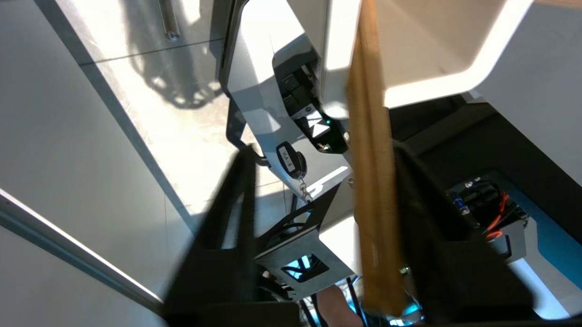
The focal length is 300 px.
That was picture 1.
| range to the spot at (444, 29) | 5.5 inches |
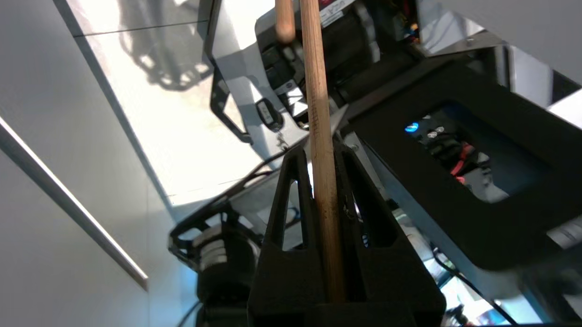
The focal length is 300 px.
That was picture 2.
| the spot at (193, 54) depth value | 29.9 inches |
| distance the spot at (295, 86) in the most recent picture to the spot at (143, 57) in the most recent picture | 15.1 inches |
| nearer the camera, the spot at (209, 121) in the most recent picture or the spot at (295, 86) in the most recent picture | the spot at (295, 86) in the most recent picture |
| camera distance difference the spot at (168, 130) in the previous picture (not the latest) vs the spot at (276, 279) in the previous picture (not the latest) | 14.8 inches |
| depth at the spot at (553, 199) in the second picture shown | 8.6 inches |
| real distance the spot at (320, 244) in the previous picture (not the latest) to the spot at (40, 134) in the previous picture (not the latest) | 15.9 inches |
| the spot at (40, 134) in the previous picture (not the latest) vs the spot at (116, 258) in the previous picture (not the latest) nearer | the spot at (40, 134) in the previous picture (not the latest) |
